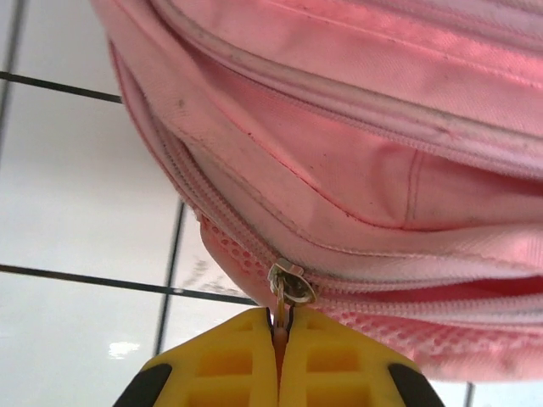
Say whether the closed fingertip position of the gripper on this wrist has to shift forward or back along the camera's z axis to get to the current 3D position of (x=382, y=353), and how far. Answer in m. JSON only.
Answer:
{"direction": "back", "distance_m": 0.026}

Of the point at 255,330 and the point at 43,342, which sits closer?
the point at 255,330

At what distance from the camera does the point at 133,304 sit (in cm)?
18.3

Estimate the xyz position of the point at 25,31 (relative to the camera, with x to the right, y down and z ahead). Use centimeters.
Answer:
(-12.9, -9.1, 17.5)

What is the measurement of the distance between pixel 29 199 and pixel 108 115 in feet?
0.198

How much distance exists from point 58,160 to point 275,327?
160 mm

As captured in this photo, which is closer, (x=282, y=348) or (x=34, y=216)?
(x=282, y=348)

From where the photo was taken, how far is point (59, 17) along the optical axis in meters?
0.177

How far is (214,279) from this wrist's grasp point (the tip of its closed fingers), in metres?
0.100

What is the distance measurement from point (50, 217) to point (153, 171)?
0.058 m

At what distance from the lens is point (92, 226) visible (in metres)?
0.179

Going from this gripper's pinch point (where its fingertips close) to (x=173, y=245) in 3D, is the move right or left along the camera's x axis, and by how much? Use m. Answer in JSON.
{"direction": "left", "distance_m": 0.055}

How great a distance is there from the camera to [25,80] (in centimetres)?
17.5

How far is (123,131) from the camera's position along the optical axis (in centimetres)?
18.1

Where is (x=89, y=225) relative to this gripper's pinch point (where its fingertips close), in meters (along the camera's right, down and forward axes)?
(-0.098, -0.023, 0.085)

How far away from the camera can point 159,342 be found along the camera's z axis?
18.7 centimetres

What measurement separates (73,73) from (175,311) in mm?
140

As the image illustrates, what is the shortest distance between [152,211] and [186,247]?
0.027m

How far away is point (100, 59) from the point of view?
7.08 inches

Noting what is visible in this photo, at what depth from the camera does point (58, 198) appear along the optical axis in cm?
17.7

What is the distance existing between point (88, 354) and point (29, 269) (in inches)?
2.19

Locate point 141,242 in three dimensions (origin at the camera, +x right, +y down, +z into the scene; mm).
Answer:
(-70, 20, 182)

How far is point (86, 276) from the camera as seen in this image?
0.182m

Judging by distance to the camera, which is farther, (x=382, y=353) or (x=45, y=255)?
(x=45, y=255)

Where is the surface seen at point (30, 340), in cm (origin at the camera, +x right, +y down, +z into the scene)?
(-12.7, 7.1, 17.6)
